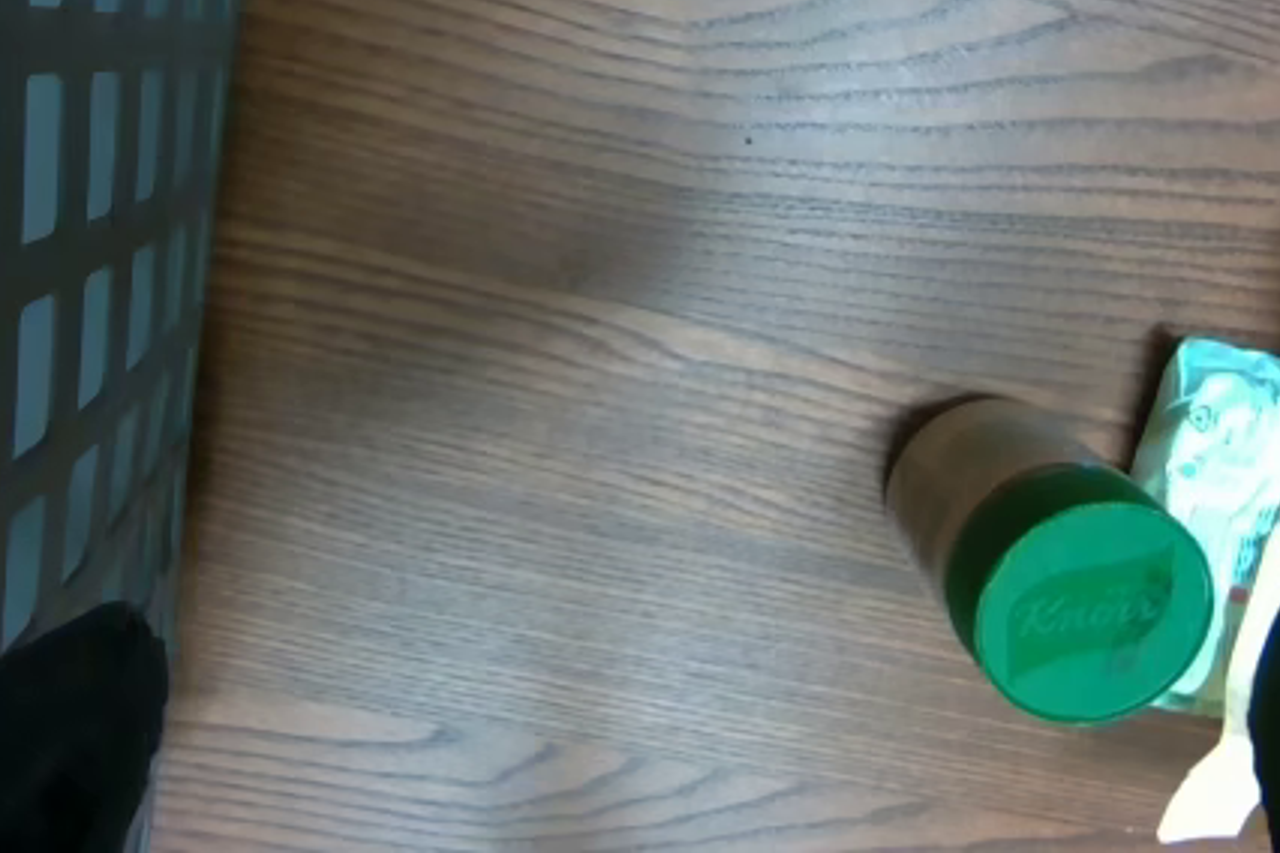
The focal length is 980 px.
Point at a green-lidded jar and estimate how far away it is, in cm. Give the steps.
Location: (1062, 563)
Opposite edges: (915, 433), (1168, 685)
Size in the image = sqrt((1168 - 915)^2 + (685 - 433)^2) = 357 px
True size ≈ 9.9 cm
Distance from the camera = focal length * true size / size in the image = 980 * 9.9 / 357 = 27.2 cm
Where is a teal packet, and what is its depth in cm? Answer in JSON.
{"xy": [1242, 406], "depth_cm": 30.6}
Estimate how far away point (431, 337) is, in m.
0.309
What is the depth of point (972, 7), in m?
0.297
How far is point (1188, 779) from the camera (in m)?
0.370
